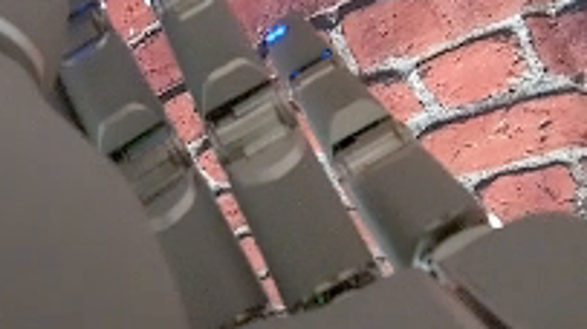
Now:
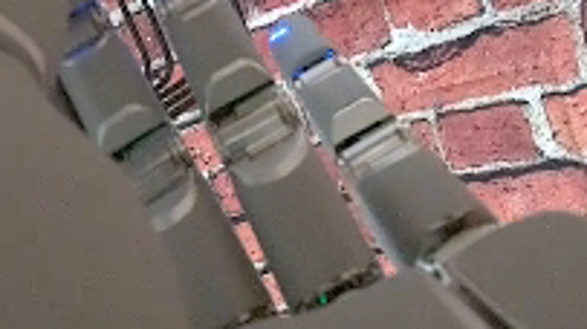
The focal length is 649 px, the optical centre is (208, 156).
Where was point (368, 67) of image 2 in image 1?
out of view
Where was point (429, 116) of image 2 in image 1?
out of view
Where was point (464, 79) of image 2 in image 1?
out of view
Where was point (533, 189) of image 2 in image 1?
out of view
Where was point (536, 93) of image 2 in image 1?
out of view
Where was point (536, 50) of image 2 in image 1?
out of view
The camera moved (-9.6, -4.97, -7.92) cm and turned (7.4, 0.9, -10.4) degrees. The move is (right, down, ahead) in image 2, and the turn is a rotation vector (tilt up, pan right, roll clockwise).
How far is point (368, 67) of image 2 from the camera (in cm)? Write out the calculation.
Same point in image 1: out of view, so can't triangulate
Depth ≈ 64.7 cm
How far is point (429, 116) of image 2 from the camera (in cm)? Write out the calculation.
Same point in image 1: out of view, so can't triangulate
Depth ≈ 63.5 cm
